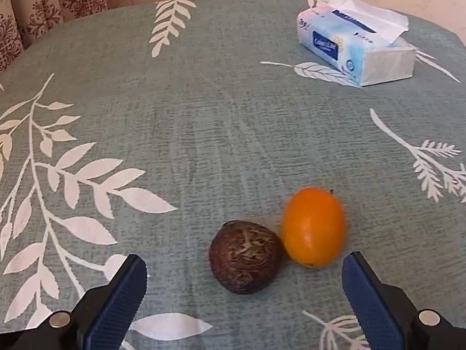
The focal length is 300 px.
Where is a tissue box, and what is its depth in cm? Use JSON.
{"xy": [333, 34], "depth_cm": 29.1}
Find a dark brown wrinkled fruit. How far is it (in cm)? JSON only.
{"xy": [246, 252], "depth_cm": 14.7}
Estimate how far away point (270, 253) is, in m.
0.15
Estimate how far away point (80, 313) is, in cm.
7.4
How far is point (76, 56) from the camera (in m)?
0.34
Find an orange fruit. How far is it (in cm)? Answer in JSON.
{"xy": [314, 219], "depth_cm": 14.9}
